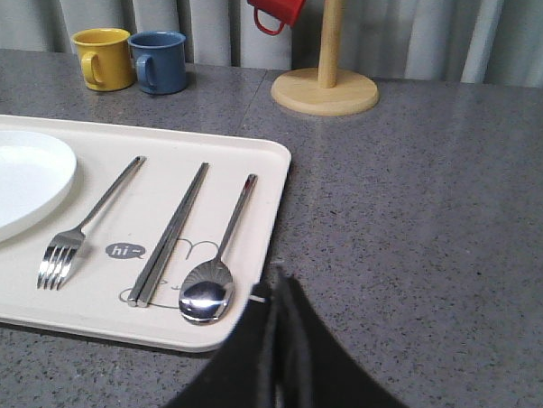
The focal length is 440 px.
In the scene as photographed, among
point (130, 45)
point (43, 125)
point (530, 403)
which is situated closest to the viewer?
point (530, 403)

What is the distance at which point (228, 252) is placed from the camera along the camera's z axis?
0.357 metres

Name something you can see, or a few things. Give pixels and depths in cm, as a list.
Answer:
- fork (66, 244): 33.9 cm
- tray (254, 149): 48.2 cm

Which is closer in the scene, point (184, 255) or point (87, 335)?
point (87, 335)

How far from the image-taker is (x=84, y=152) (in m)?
0.476

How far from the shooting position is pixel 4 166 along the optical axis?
0.445m

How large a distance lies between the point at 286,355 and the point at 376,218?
326 mm

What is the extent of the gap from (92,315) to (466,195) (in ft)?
1.124

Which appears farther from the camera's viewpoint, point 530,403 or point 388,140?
point 388,140

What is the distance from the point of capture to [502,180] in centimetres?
45.2

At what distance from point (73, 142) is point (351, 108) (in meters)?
0.335

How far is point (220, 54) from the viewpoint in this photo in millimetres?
702

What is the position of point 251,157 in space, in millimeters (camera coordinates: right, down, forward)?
(-22, -50, 475)

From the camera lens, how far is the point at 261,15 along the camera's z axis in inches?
24.12

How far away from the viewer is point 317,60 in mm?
703

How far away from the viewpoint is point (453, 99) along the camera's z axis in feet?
2.011

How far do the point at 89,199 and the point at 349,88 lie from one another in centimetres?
37.1

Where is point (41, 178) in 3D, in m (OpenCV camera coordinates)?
(-0.221, -0.025, 0.428)
